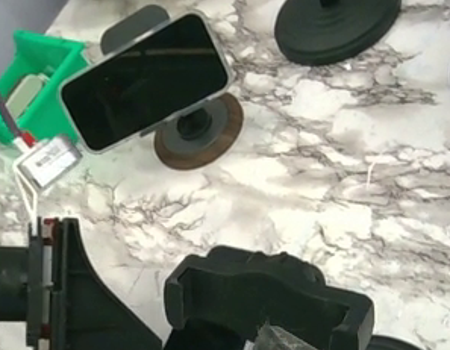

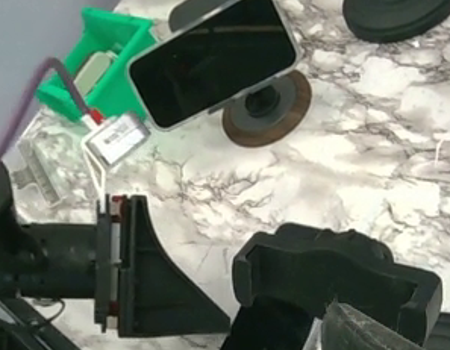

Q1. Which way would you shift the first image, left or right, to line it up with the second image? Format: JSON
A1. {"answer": "right"}

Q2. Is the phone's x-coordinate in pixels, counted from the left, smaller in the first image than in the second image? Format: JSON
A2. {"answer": "yes"}

